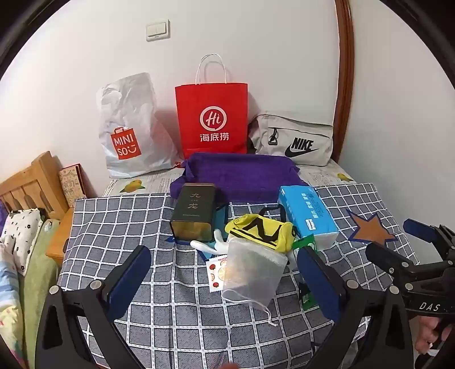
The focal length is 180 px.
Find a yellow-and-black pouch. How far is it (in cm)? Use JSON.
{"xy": [263, 231], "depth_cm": 27.3}
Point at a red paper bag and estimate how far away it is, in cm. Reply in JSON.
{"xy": [212, 119], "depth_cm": 52.5}
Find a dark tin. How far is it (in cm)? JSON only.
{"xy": [195, 213], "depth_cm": 32.2}
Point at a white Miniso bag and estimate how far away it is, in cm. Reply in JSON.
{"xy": [128, 128], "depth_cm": 41.3}
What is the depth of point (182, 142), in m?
0.571
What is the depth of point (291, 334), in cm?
19.1
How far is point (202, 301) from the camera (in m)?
0.245
